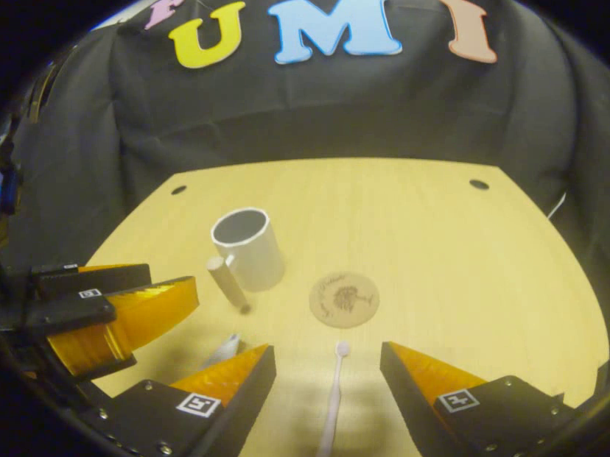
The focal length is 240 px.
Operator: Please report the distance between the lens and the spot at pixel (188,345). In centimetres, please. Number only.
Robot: 23.3
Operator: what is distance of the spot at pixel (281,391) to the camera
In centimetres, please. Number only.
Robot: 17.6
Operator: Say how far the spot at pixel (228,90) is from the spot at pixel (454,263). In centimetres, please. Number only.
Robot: 81.2
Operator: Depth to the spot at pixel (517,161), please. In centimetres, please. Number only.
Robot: 45.5
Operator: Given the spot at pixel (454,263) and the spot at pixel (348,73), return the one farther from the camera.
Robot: spot at pixel (348,73)
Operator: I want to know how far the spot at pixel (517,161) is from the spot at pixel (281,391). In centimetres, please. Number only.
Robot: 81.7
